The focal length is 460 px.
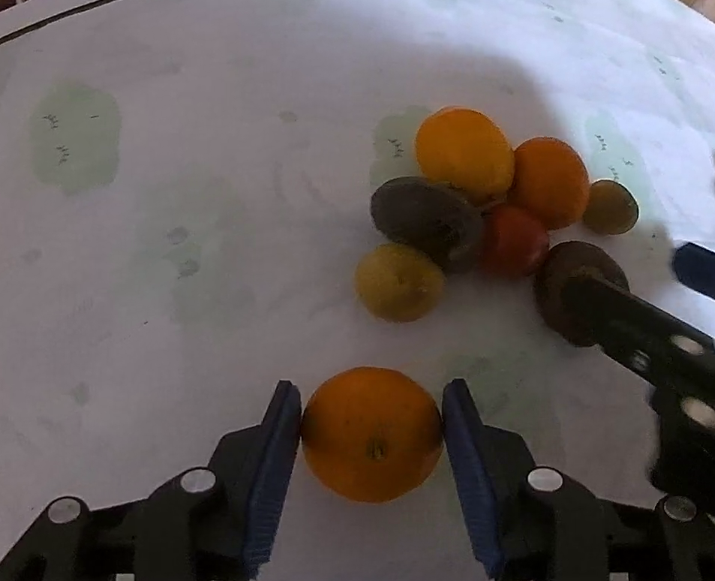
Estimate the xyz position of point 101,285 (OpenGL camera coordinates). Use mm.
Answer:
(-92, 1, -147)

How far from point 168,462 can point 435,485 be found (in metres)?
0.09

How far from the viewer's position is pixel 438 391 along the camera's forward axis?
156 mm

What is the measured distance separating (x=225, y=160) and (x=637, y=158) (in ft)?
0.73

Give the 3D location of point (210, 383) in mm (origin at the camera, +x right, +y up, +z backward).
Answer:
(-48, -30, -143)

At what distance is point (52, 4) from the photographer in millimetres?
185

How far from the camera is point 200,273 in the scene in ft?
0.51

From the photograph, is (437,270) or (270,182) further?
(270,182)

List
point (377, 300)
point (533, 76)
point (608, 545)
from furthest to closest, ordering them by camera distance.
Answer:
point (533, 76)
point (377, 300)
point (608, 545)

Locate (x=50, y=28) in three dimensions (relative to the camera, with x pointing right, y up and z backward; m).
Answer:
(-0.180, 0.149, -0.191)

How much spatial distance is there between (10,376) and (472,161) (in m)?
0.19

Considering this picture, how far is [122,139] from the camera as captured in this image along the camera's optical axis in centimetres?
17.1

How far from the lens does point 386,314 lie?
151mm

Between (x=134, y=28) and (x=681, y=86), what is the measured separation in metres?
0.39

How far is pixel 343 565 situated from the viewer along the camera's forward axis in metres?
0.13

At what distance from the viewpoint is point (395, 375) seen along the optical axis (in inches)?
4.88

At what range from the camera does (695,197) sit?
22.5 cm

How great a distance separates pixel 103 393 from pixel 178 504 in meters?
0.08

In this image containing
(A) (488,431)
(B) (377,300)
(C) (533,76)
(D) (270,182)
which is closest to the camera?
(A) (488,431)

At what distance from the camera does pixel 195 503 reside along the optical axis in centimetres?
7.1

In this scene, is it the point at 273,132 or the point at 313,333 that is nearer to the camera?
the point at 313,333

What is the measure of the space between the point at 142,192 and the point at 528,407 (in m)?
0.17
